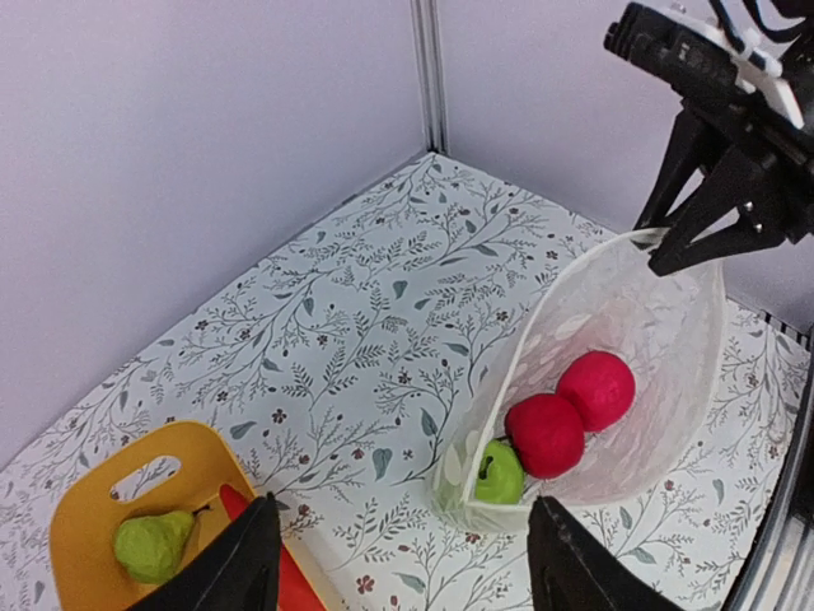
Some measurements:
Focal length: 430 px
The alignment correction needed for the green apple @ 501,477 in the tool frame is 3.0 inches to the right and 6.8 inches down.
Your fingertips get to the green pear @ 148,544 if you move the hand 9.0 inches to the left, 9.4 inches down and 4.5 inches forward.
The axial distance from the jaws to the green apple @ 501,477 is 6.4 inches.
